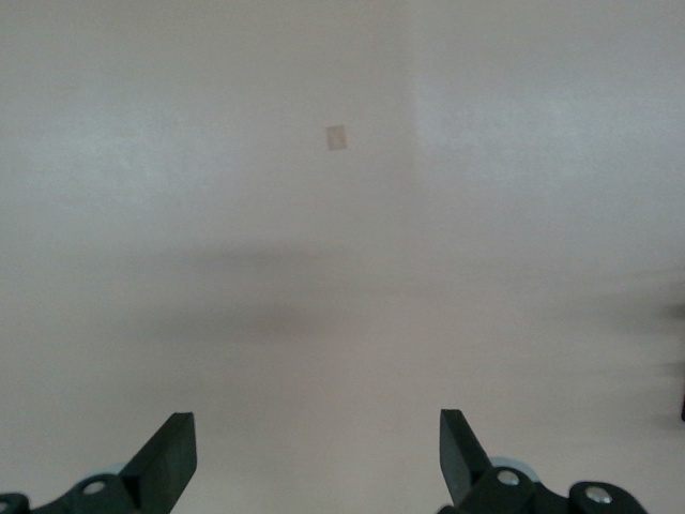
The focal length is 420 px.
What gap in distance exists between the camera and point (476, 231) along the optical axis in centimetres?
52.9

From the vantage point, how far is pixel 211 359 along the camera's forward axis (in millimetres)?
603

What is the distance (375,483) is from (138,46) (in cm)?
68.8

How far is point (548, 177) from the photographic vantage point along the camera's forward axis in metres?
0.508

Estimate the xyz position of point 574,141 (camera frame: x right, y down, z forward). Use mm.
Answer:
(276, -145, 497)

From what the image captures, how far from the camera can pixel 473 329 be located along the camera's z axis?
553 mm

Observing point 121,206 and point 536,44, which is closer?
point 536,44

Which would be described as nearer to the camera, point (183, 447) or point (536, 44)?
point (183, 447)

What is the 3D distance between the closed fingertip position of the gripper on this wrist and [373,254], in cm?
39.4

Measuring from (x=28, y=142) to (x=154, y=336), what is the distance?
1.056 ft

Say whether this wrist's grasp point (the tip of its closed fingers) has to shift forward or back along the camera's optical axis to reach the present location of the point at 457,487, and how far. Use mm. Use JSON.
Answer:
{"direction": "back", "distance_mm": 37}

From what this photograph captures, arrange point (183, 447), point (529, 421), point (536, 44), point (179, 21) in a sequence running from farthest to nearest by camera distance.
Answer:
point (529, 421) > point (179, 21) > point (536, 44) > point (183, 447)

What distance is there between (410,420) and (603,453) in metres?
0.265

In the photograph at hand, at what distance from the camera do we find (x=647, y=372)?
0.538 metres

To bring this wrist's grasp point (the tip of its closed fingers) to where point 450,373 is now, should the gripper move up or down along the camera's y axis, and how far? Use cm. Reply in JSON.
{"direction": "down", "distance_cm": 9.0}

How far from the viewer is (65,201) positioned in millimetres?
584

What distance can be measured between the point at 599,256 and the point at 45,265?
767 mm

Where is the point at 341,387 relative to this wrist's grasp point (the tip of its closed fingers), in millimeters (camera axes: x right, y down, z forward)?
(5, 116, 424)

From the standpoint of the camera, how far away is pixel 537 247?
20.65 inches

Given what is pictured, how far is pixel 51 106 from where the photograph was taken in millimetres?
561

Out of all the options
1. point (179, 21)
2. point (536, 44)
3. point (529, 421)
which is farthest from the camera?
point (529, 421)

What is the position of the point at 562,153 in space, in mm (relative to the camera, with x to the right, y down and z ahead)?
(263, -131, 501)

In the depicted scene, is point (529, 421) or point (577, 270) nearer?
point (577, 270)

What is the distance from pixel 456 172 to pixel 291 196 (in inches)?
8.39

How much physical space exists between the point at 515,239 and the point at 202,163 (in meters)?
0.420

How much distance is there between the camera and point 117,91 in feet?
1.795

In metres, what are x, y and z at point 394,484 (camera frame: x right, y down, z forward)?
(0.071, 0.328, 0.608)
